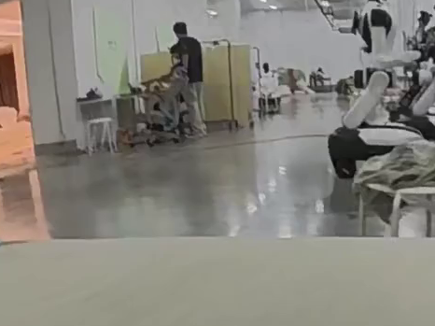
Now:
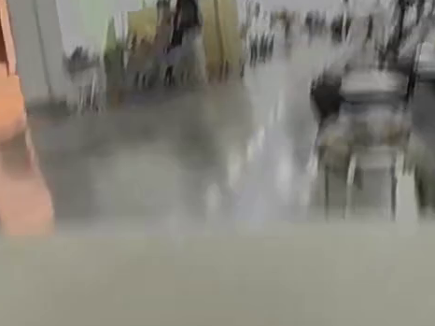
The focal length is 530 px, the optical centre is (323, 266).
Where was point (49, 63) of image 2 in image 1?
[61, 102]
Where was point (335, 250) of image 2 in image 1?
[407, 261]
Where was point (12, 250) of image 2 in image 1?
[39, 253]
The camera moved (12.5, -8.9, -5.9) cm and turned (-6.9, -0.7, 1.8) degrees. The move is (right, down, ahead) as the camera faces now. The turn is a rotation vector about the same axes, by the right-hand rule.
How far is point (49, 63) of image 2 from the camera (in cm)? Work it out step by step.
In image 1: (61, 102)
Lens distortion: too large to triangulate
Depth ≈ 544.0 cm
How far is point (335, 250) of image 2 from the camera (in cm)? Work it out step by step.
In image 1: (407, 261)
Lens distortion: small
With the camera's turn undone = (407, 261) rotated by (6.9, 0.7, -1.8) degrees = (413, 194)
Parallax in x = 413 - 335 = 78 px
Pixels from centre = 413 - 323 = 90 px
Depth = (focal length × move right - pixels from centre × move ahead) / parallax = (530 × 12.5 - 90 × (-5.9)) / 78 = (6625 - (-531)) / 78 = 7156 / 78 = 91.7 cm
